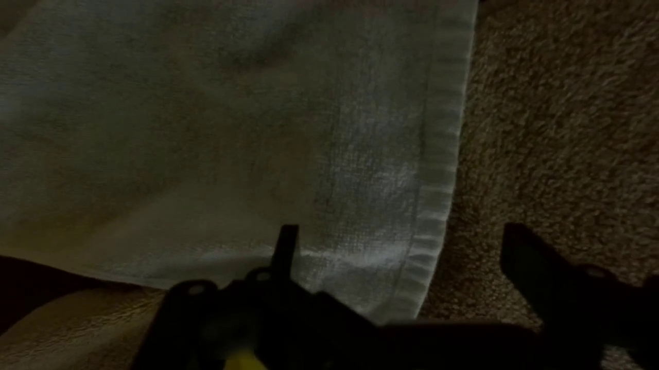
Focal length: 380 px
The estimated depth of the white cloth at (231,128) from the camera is 20.5 centimetres.
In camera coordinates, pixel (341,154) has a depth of 18.0 centimetres.
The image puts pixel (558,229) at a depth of 19.1 centimetres.
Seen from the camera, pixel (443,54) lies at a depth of 17.5 centimetres.
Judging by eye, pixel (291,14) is 18.1 centimetres from the camera.
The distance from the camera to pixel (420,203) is 18.5 centimetres.
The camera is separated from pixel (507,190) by 18.9 centimetres.
